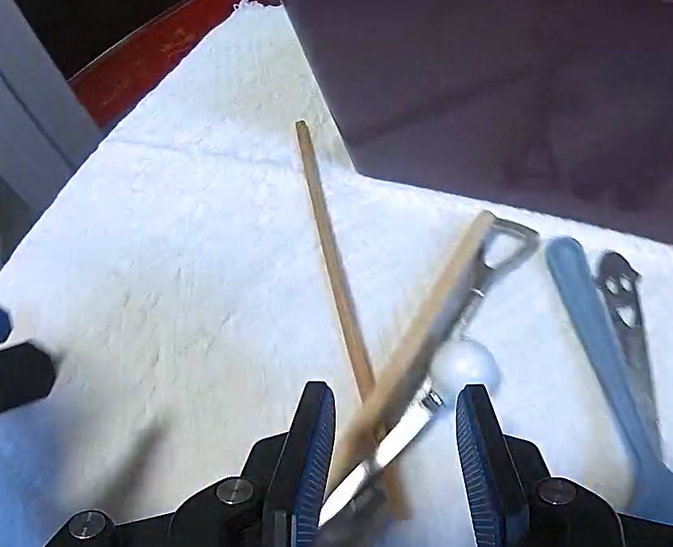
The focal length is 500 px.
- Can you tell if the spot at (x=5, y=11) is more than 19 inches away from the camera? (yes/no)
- yes
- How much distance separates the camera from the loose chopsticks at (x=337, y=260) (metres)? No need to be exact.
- Close to 0.21 metres.
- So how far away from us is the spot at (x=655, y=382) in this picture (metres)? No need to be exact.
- Depth: 0.14 metres.
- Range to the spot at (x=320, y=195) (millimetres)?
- Roughly 233 millimetres from the viewpoint.
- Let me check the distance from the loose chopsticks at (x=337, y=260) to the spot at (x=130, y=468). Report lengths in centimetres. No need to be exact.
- Somewhere around 13 centimetres.
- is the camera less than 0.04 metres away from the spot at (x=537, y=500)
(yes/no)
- no
